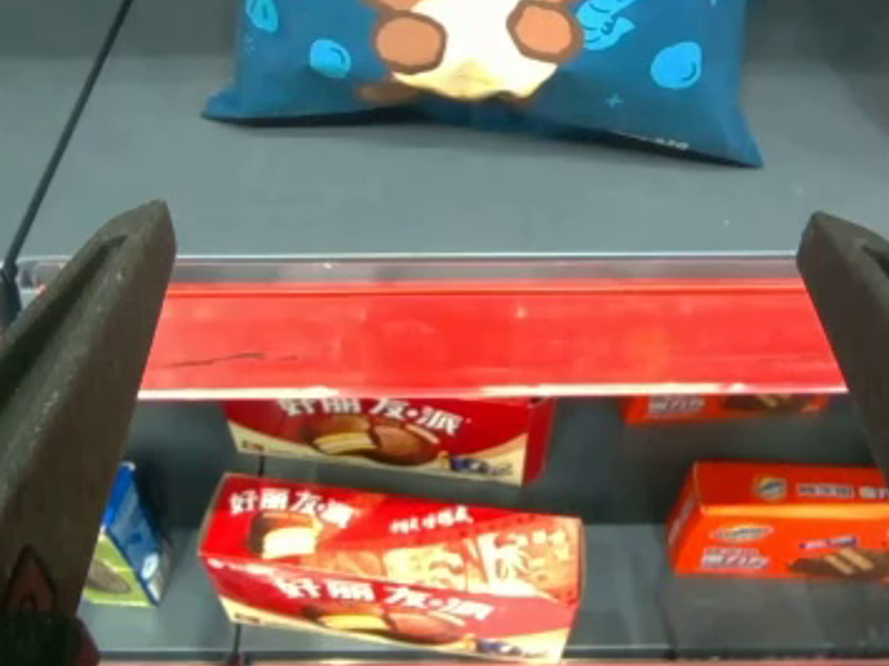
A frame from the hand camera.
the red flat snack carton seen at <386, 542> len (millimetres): 251
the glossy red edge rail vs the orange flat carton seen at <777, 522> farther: orange flat carton
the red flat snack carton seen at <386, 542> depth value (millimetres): 545
